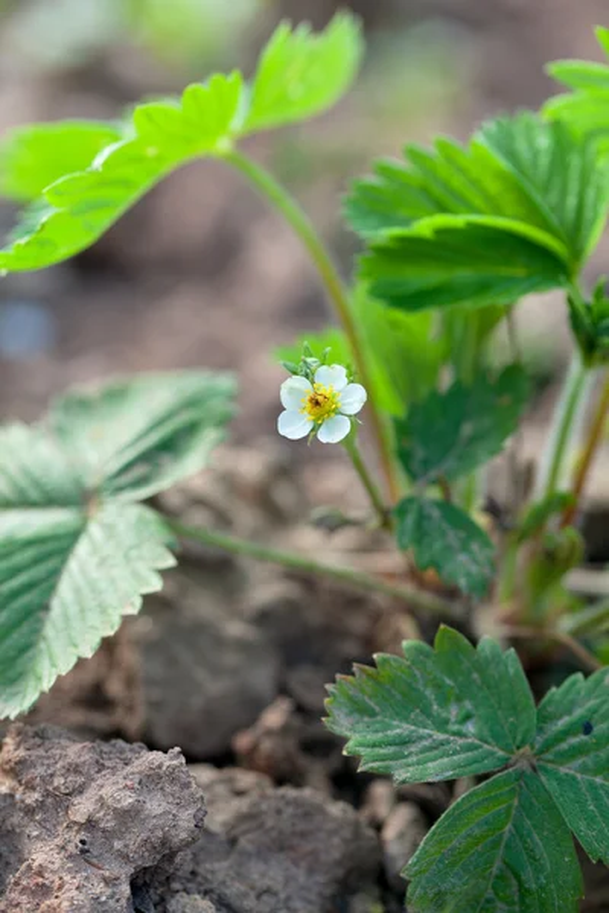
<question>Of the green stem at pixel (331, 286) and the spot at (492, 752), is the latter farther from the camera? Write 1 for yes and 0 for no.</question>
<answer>0</answer>
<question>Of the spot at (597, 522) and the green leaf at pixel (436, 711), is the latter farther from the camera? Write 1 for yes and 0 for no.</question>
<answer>0</answer>
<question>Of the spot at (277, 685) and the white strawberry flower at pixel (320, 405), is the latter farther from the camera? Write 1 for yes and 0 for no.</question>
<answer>0</answer>
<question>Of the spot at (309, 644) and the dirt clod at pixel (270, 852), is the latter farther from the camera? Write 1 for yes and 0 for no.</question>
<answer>0</answer>
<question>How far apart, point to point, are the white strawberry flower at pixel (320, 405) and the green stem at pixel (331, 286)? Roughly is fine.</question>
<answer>Roughly 9 centimetres.</answer>
